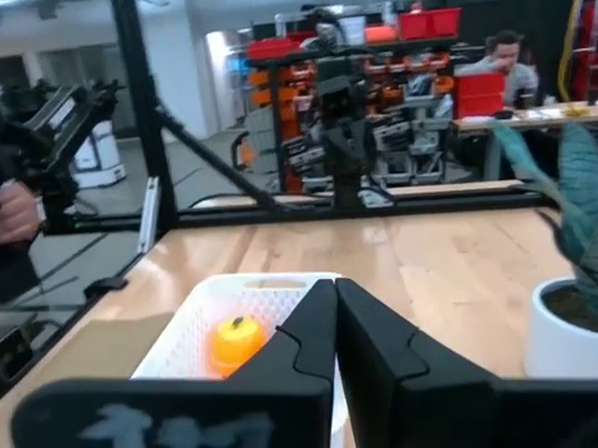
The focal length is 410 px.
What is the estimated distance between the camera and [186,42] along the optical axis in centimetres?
439.5

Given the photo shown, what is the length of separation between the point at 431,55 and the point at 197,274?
183.9 cm

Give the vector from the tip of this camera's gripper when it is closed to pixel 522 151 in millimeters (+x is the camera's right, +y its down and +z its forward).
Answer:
(155, -72, 187)

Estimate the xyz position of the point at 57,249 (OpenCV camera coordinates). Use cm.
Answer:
(-175.1, 18.6, 287.4)

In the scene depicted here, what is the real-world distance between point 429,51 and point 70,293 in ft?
7.677

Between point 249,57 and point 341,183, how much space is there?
6.475 ft

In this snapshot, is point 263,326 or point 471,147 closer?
point 263,326

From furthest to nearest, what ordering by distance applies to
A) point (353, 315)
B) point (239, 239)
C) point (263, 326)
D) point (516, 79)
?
1. point (516, 79)
2. point (239, 239)
3. point (263, 326)
4. point (353, 315)

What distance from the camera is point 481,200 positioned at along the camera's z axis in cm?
72.4

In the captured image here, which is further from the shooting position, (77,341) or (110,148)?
(110,148)

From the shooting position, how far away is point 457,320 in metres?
0.432

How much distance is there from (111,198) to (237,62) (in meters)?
2.054

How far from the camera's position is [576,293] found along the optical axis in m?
0.346

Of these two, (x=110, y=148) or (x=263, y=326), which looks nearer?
(x=263, y=326)

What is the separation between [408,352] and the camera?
6.5 cm

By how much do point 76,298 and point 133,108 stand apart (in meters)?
1.882

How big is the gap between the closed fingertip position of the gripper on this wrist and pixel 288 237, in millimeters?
583

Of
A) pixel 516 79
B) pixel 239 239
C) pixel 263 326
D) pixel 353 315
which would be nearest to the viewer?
pixel 353 315

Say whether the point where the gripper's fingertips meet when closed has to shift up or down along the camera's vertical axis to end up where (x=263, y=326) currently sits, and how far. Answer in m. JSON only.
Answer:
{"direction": "down", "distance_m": 0.084}

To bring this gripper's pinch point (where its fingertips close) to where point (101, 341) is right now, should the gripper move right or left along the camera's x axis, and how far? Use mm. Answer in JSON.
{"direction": "left", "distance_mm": 226}

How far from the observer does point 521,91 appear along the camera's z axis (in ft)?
7.122

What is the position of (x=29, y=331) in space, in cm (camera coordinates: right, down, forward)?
(-28.9, 11.5, 42.2)

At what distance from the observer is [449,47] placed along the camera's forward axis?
196.1 cm

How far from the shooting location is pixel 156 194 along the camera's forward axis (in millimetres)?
733

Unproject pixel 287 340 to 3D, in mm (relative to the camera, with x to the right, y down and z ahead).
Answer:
(-2, 20, 69)

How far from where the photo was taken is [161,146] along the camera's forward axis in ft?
2.396

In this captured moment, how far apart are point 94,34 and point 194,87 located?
1.125 meters
